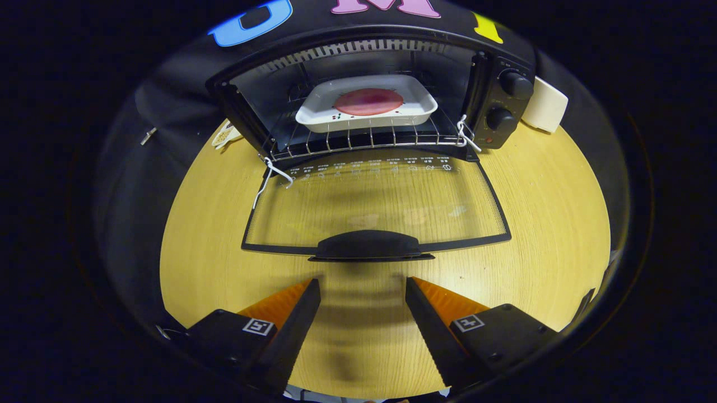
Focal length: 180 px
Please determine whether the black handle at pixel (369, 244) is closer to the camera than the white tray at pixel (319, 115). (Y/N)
Y
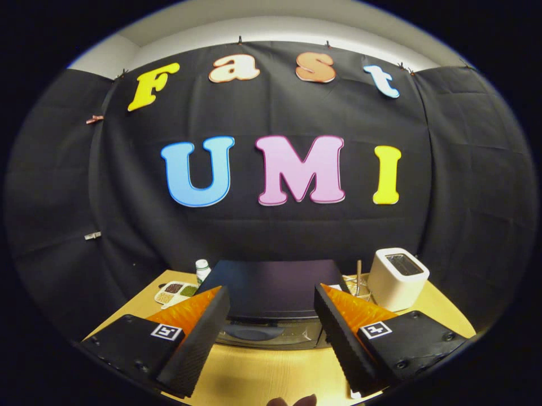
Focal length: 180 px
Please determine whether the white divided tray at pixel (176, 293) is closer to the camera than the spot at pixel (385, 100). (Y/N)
Y
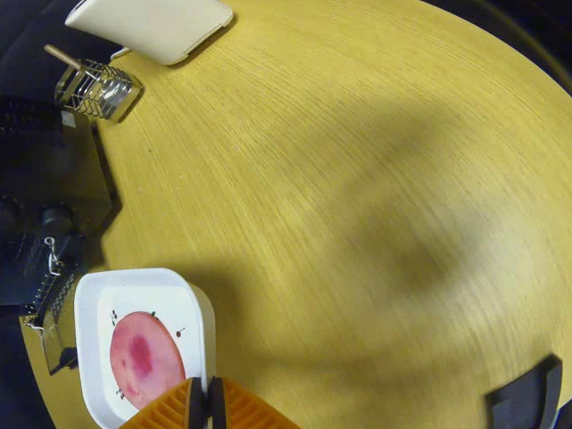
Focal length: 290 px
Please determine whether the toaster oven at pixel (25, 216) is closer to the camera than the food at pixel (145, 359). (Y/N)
N
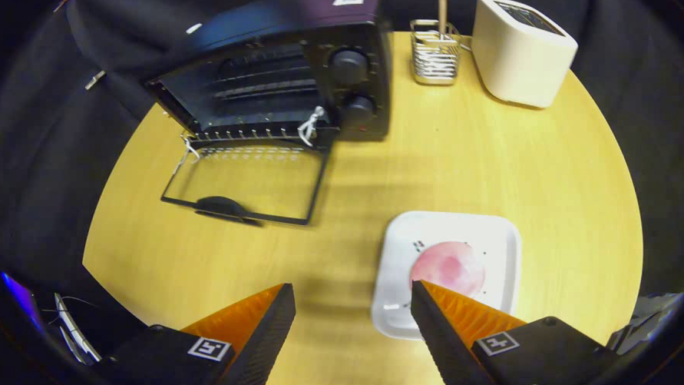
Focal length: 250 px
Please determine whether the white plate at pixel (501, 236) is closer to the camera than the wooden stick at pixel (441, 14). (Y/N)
Y
